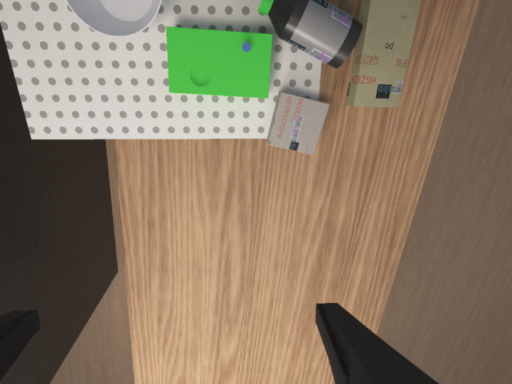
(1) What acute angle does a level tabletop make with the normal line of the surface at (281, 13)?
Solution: around 49 deg
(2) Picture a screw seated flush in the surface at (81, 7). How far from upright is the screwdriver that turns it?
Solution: around 65 deg
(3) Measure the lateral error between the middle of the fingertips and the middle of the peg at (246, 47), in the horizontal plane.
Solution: around 11 centimetres
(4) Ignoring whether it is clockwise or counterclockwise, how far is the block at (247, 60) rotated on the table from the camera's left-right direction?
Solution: around 3 deg
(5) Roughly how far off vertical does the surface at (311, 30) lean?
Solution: around 70 deg
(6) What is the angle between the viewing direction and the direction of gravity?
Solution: around 22 deg
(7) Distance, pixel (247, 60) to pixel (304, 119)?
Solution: around 11 centimetres
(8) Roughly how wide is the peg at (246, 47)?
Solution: around 1 centimetre
